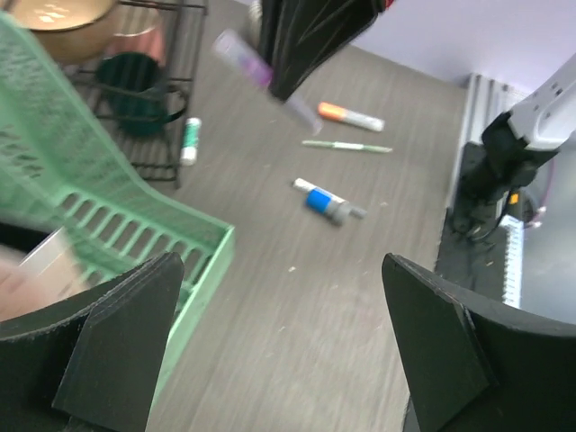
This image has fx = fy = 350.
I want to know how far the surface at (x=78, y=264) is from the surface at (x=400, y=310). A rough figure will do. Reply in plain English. The distance from the surface at (x=78, y=264) to the surface at (x=400, y=310) is 435mm.
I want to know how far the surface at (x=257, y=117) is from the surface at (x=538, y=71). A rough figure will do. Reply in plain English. The distance from the surface at (x=257, y=117) to the surface at (x=538, y=71) is 572mm.
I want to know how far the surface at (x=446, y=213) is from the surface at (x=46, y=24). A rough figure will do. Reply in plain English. The distance from the surface at (x=446, y=213) to the surface at (x=46, y=24) is 591mm.
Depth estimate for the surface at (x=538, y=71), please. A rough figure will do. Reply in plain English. From the viewpoint of this photo, the surface at (x=538, y=71) is 697mm away.
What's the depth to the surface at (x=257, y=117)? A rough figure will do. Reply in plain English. The depth of the surface at (x=257, y=117) is 602mm.
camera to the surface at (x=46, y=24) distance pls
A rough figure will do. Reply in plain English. From where the picture was taken, the surface at (x=46, y=24) is about 396mm away.
